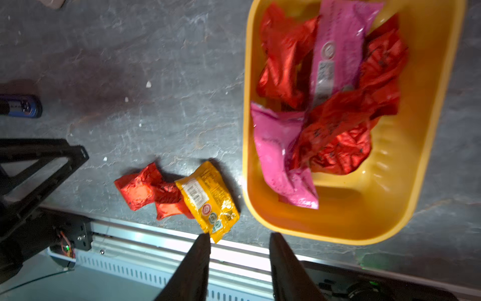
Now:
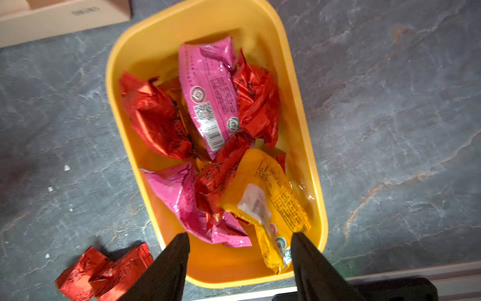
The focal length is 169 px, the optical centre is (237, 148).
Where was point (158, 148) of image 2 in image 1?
[286, 88]
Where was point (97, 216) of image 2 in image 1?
[163, 138]
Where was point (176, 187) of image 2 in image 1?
[293, 130]
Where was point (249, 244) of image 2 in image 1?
[315, 207]
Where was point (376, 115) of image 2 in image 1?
[478, 132]
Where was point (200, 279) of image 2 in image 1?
[264, 219]
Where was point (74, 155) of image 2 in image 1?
[159, 74]
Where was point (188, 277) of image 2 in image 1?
[257, 214]
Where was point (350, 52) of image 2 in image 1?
out of view
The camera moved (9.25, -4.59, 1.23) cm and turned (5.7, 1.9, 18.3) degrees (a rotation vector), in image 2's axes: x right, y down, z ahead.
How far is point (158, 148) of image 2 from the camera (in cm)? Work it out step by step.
In image 1: (286, 88)
Lens distortion: small
Corrected for the turn = (286, 88) rotated by (-5.7, -1.9, -18.3) degrees = (261, 96)
Shift in x = 261 − 158 = 103 px
Pixels from centre = 261 − 237 = 24 px
Depth = (focal length × move right − pixels from centre × move ahead) ÷ shift = (169 × 9.25 − 24 × 1.23) ÷ 103 = (1563.25 − 29.52) ÷ 103 = 1533.73 ÷ 103 = 14.9 cm
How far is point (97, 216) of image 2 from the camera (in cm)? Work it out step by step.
In image 1: (163, 138)
Lens distortion: small, but non-square pixels can throw off triangulation
Depth by eye ≈ 26.5 cm
